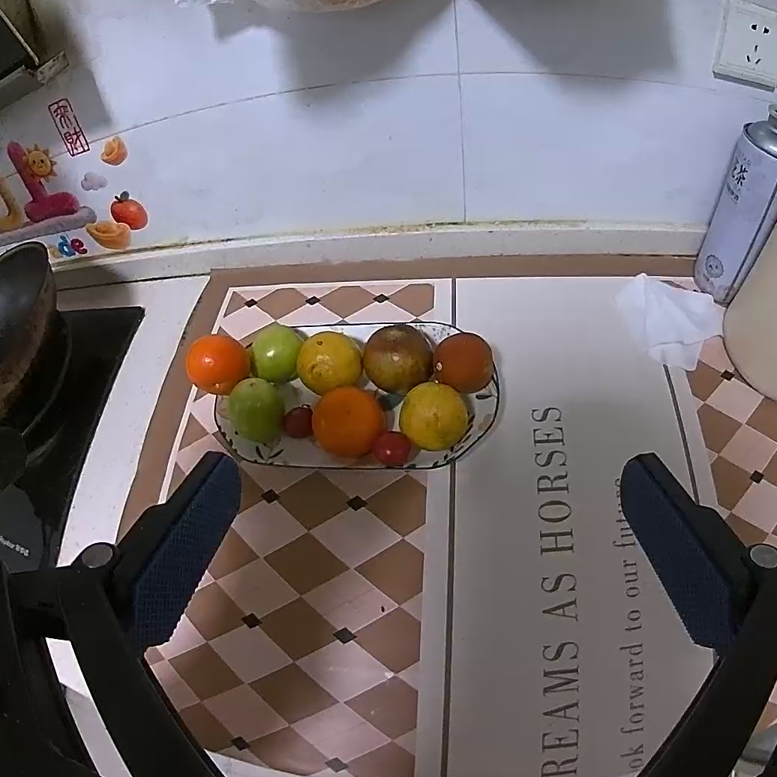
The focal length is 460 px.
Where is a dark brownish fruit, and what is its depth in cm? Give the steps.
Location: (396, 358)
Endpoints: (367, 376), (427, 340)
Span in pixels = √((427 - 367)² + (376 - 340)²) = 70 px
Real span ≈ 6.2 cm
Depth = focal length · real span / span in pixels = 460 · 6.2 / 70 = 40.7 cm
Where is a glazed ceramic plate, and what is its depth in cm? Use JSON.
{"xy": [288, 452], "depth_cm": 39.8}
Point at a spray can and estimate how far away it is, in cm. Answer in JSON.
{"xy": [767, 158], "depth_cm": 33.8}
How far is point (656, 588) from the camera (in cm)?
30.2
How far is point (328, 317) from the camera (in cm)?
51.5
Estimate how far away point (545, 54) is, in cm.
36.6
